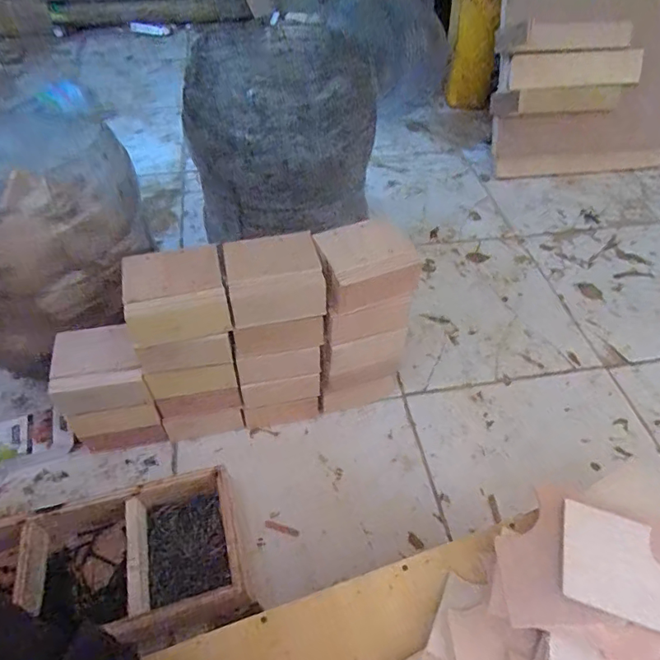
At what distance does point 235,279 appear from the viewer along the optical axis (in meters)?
0.462

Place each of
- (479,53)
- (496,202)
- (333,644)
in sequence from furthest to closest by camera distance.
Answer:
(479,53)
(496,202)
(333,644)

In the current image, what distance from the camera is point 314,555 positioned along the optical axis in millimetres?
529

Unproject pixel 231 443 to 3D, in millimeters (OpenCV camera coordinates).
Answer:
(-122, 140, 604)

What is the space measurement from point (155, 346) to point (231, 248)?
0.122 metres

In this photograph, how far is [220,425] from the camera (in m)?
0.591

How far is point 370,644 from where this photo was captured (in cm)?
35.5

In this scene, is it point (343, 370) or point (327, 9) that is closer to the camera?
point (343, 370)

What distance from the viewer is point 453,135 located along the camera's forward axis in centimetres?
113.3

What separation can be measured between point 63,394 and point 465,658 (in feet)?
1.407

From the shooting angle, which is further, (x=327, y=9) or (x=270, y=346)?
(x=327, y=9)

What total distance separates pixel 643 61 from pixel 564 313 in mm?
578

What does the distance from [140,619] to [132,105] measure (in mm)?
1136

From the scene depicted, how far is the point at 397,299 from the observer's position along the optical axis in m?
0.522

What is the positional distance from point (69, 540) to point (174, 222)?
541mm

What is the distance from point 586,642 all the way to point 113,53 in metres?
1.746

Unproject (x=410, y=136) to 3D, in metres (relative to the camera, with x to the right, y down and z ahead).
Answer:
(0.185, -0.447, 1.121)

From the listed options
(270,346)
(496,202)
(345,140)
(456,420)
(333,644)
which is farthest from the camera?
(496,202)

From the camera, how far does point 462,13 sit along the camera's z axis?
110.3 centimetres

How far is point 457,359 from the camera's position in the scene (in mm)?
699

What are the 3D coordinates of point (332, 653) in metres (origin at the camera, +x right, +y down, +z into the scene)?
(0.002, 0.235, 0.353)

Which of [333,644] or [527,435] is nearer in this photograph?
[333,644]

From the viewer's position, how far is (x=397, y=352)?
58.6 centimetres
